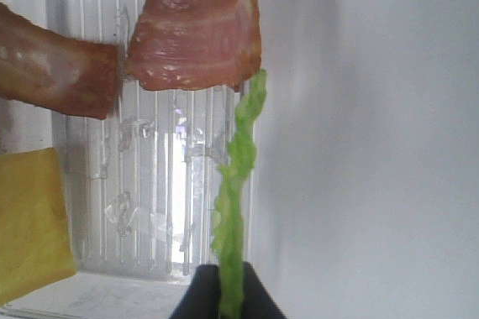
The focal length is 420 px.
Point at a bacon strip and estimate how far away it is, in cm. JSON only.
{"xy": [3, 54], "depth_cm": 20.9}
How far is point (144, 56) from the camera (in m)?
0.230
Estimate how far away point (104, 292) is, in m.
0.244
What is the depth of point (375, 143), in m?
0.218
